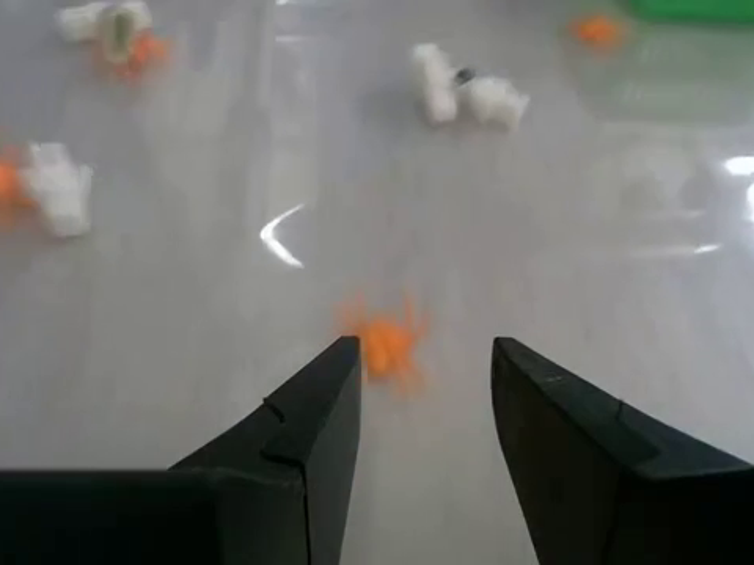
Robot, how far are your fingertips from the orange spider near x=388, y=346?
41 millimetres.
